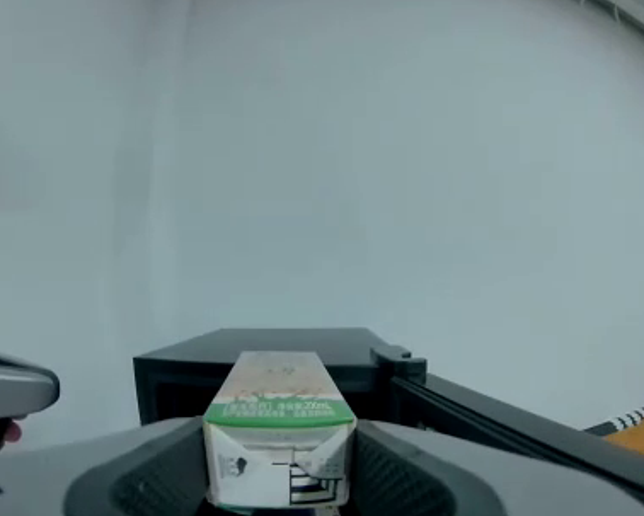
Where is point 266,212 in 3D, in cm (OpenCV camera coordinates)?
(-14.1, -12.1, 65.6)

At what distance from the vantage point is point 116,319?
1.846 ft

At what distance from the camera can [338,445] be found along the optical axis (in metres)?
0.075

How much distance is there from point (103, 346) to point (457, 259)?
976 millimetres

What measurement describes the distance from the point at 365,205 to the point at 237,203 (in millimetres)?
330

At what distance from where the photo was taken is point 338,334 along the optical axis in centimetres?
51.0

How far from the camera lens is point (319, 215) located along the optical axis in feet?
2.146

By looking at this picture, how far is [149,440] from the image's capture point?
0.053 meters

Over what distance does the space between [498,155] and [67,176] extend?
3.765 ft

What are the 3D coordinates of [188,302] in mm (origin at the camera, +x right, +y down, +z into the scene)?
(-358, 113, 623)

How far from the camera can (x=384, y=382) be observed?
0.271m

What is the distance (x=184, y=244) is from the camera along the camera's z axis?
64.1 centimetres

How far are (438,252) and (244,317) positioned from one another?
1.713 ft

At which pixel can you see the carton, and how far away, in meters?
[280, 445], 0.072 meters

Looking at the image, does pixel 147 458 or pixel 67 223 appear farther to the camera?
pixel 67 223

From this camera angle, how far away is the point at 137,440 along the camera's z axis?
51 millimetres

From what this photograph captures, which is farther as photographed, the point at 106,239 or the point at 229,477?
the point at 106,239

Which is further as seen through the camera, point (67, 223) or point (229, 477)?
point (67, 223)
